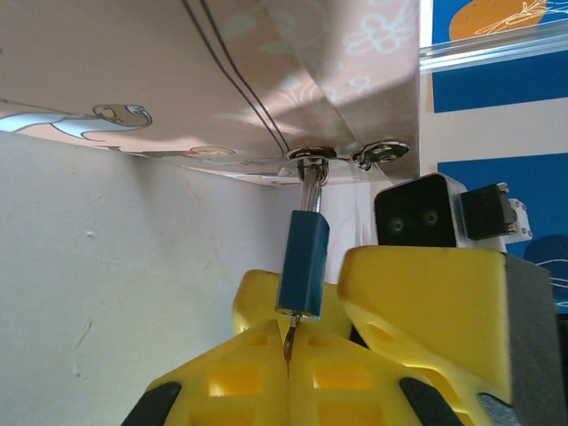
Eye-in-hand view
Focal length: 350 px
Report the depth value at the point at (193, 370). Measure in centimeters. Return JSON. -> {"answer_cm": 6.7}
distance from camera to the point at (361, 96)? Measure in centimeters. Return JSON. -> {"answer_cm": 6.6}
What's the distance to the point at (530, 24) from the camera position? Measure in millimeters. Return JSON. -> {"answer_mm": 683}
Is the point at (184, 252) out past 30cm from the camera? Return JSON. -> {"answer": false}
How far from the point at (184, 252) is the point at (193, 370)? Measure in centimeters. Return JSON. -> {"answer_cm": 7.3}
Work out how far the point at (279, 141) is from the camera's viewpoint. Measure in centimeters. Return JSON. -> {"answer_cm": 9.8}
